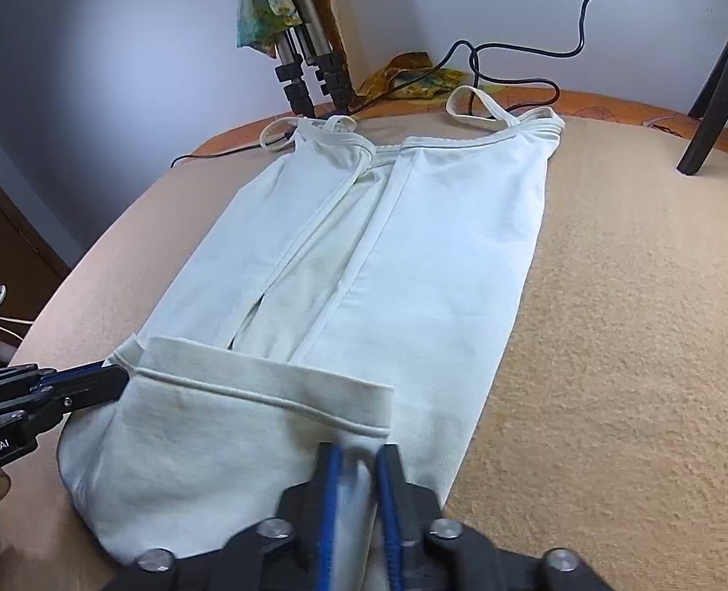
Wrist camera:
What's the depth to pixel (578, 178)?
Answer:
Around 7.9 inches
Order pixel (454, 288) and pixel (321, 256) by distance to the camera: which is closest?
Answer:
Pixel (454, 288)
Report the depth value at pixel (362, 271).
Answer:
Around 7.1 inches
